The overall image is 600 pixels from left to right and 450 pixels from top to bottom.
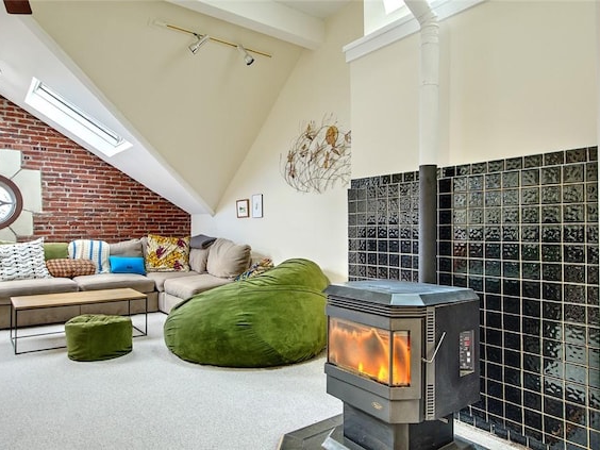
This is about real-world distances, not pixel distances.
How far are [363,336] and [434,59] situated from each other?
1482 mm

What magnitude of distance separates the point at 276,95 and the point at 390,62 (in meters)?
2.32

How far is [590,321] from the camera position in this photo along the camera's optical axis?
1.72m

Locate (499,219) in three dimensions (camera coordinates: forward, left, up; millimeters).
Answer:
(2038, -963, 26)

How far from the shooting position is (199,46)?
3.69 meters

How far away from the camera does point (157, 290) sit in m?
5.01

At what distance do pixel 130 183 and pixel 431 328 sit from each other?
5421mm

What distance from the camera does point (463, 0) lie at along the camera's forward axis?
218 centimetres

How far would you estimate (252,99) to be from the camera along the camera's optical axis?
15.0 ft

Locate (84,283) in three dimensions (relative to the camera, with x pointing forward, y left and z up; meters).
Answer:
(4.48, 2.37, -0.64)

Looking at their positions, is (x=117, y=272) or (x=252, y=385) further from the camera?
(x=117, y=272)

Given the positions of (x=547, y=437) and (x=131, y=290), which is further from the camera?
(x=131, y=290)

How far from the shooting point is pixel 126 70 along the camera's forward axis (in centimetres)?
374

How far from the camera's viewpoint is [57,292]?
4.31 m

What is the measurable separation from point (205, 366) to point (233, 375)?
286 mm

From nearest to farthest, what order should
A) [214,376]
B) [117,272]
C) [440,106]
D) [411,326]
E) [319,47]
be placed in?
[411,326]
[440,106]
[214,376]
[319,47]
[117,272]

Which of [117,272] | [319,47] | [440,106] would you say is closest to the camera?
[440,106]

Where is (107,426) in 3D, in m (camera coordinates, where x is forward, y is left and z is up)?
(2.10, 0.99, -1.03)

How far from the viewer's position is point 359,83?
2782mm

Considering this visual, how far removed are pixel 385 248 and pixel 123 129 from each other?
10.2ft

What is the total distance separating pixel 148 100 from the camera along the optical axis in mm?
4064

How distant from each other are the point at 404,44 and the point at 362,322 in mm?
1669

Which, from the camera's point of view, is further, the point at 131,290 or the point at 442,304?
the point at 131,290
